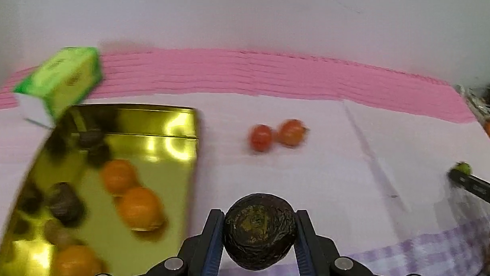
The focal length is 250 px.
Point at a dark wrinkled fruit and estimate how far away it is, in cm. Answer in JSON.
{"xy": [259, 236], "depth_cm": 10.4}
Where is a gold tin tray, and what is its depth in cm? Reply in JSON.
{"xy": [165, 138], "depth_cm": 27.9}
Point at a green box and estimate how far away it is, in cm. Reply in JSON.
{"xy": [60, 79], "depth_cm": 24.2}
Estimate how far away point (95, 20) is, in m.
0.338
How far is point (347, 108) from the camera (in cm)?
37.3
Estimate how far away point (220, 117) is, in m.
0.318
